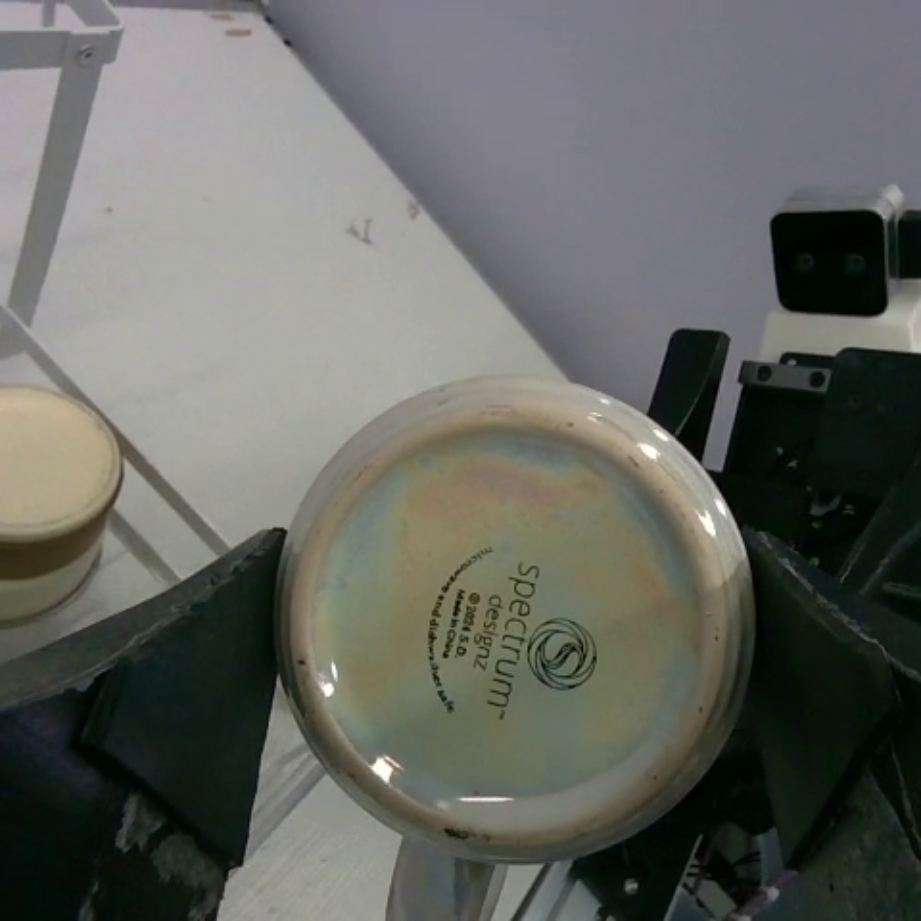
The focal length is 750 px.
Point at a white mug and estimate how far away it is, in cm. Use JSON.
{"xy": [517, 613], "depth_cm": 12.8}
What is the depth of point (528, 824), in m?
0.125
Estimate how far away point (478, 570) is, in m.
0.128
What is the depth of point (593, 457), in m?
0.125
